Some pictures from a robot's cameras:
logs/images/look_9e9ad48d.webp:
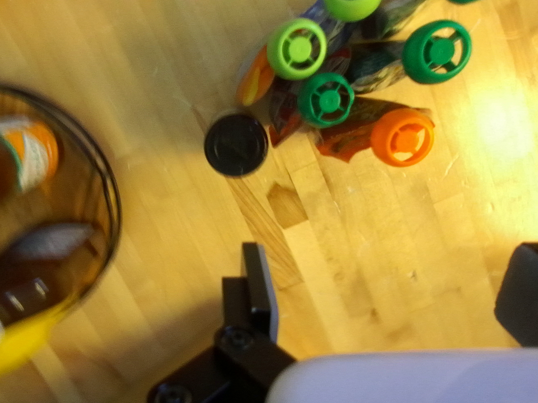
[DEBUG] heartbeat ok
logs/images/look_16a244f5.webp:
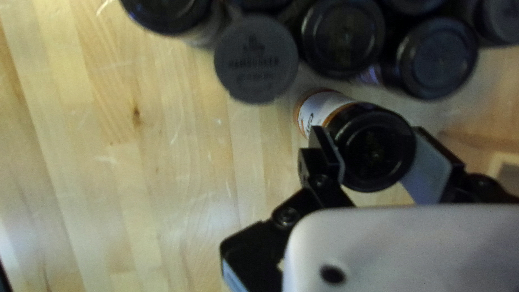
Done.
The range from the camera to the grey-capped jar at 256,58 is 13.5 centimetres.
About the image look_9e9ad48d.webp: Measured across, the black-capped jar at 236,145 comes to 4.5 centimetres.
